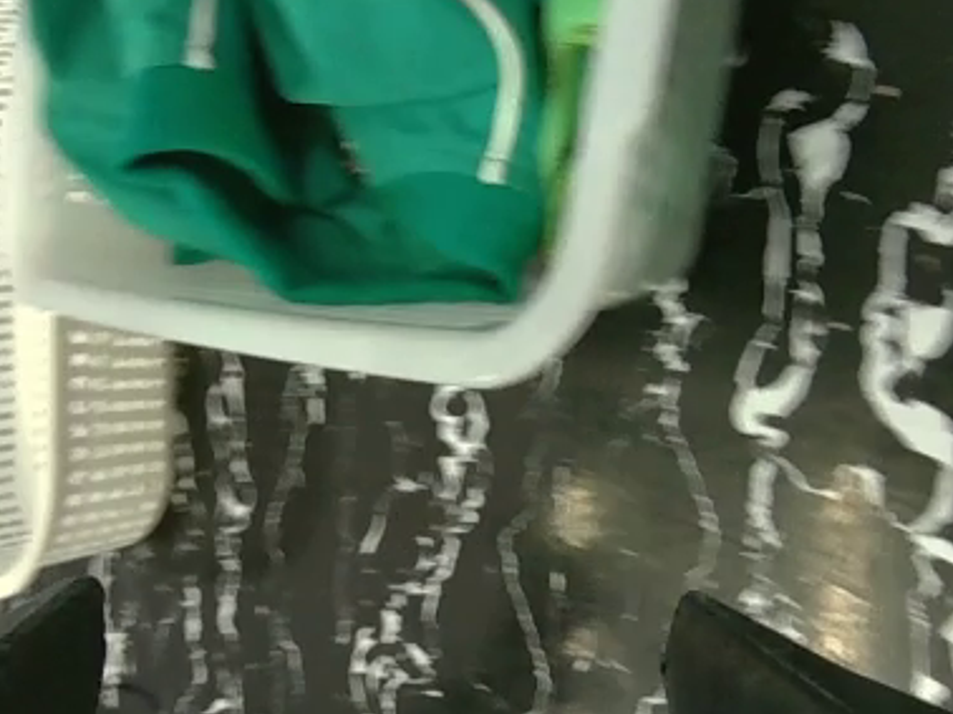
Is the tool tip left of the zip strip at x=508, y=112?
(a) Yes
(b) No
a
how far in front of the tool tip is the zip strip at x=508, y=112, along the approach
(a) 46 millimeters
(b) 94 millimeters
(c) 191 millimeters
c
